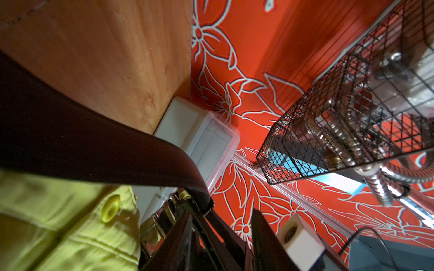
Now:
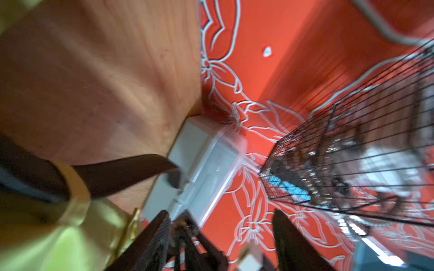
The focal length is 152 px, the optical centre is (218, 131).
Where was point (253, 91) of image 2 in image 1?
[249, 63]
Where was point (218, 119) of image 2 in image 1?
[208, 107]
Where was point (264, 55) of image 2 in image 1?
[266, 9]
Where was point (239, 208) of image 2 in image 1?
[230, 210]
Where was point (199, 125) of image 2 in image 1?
[187, 105]
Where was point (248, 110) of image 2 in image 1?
[242, 90]
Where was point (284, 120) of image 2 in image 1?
[282, 98]
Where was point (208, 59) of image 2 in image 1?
[200, 25]
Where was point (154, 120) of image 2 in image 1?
[133, 81]
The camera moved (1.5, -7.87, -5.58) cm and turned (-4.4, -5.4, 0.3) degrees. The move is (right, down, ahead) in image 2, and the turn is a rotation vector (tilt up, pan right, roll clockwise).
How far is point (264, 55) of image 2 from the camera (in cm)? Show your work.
Same point in image 1: (266, 9)
Lens distortion: small, but non-square pixels can throw off triangulation
Estimated depth ≈ 29.1 cm
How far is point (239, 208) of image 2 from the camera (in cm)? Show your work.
Same point in image 1: (230, 210)
Lens distortion: small, but non-square pixels can throw off triangulation
Estimated depth ≈ 73.9 cm
